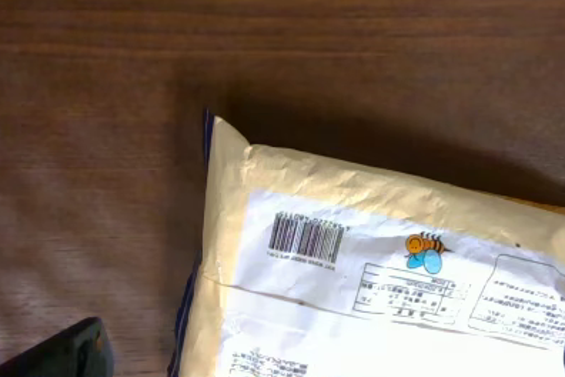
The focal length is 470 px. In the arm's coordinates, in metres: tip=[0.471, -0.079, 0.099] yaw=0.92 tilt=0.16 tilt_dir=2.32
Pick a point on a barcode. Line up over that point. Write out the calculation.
Barcode: at (304, 237)
Spot straight below the gripper: (334, 213)
Offset right in the image ≈ -0.011 m
Offset up in the image ≈ -0.009 m
Image right, in the arm's axes = (cos(yaw), sin(yaw)) = (cos(0.92), sin(0.92)) = (0.606, 0.796)
Image up, in the arm's axes = (-sin(yaw), cos(yaw)) = (-0.796, 0.606)
Move = offset right * image right + offset up * image up = -0.011 * (0.606, 0.796) + (-0.009) * (-0.796, 0.606) = (0.000, -0.014) m
Target = tip + move = (0.471, -0.079) + (0.000, -0.014) = (0.471, -0.093) m
Length of the move = sqrt(0.000^2 + (-0.014)^2) = 0.014 m
Lined up before moving (within 0.02 m)? 0.014 < 0.02, so yes
